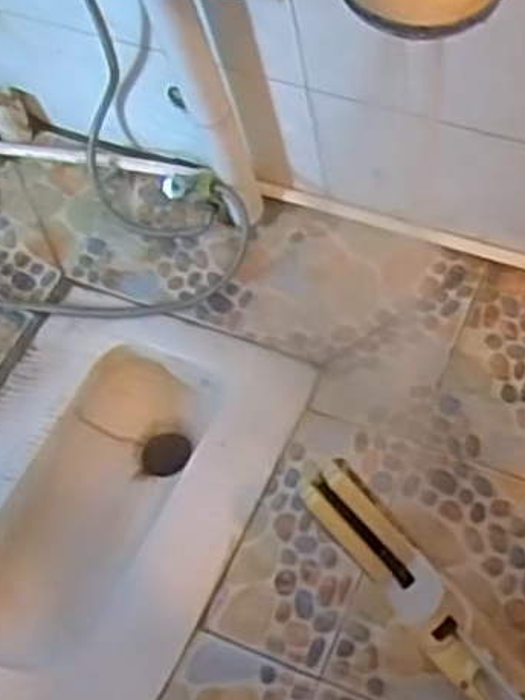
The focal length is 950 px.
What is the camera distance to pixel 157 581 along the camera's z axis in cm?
127.5

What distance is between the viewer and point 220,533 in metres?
1.284

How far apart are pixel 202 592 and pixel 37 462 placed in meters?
0.311

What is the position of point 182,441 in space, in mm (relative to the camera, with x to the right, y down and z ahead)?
(-114, 130, 1475)

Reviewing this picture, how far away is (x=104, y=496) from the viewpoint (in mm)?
1415

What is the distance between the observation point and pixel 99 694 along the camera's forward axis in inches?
46.93

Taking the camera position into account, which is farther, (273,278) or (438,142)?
(273,278)

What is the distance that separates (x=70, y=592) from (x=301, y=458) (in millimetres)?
336

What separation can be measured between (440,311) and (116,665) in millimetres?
603

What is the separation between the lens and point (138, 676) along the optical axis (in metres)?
1.192

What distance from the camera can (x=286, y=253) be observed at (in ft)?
4.735

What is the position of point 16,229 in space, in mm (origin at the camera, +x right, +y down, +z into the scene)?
(-386, -196, 1553)

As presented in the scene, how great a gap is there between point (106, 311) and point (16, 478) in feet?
0.856

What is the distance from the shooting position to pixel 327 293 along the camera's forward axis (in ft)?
4.593

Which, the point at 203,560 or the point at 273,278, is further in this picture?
the point at 273,278

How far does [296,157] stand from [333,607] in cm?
62.5

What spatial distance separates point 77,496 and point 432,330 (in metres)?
0.541

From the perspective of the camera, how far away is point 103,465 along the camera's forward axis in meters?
1.435

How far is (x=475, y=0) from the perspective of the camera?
0.357 m

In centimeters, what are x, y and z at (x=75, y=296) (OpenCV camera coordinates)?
(-27.5, -8.5, 147.1)
